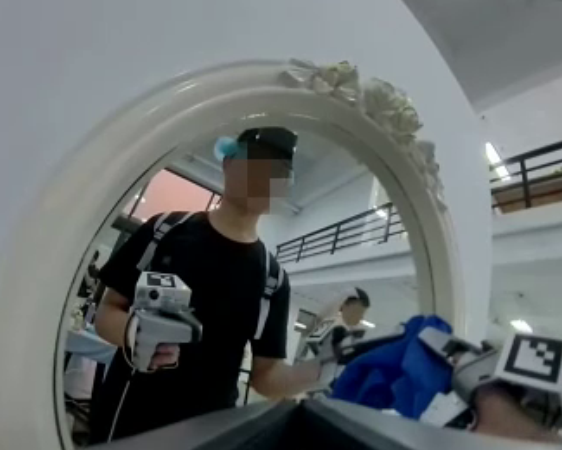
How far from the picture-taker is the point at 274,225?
17.847ft

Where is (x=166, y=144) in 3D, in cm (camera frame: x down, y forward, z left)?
(-6.9, 21.1, 9.5)

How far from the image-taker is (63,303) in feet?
0.512

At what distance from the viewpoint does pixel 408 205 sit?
0.380m

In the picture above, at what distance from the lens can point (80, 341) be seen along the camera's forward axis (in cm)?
153.1

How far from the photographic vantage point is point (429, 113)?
49.7 cm

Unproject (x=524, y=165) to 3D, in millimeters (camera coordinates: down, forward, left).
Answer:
(-788, 2296, -2711)

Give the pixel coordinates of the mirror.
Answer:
(236, 293)

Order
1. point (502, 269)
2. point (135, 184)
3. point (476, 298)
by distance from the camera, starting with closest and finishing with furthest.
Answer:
1. point (135, 184)
2. point (476, 298)
3. point (502, 269)

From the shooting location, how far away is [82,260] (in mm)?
173

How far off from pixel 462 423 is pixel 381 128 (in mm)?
355

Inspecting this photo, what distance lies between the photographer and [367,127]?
32.9cm

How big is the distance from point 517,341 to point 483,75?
462.9 centimetres

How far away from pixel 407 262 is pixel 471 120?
2543 millimetres

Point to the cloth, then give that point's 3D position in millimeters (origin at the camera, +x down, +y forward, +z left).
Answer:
[398,367], at (179, 282, -151)

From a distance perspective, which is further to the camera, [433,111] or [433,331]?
[433,111]

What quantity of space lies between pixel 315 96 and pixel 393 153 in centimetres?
14.0

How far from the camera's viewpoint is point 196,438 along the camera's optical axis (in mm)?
61

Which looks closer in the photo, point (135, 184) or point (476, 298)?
point (135, 184)
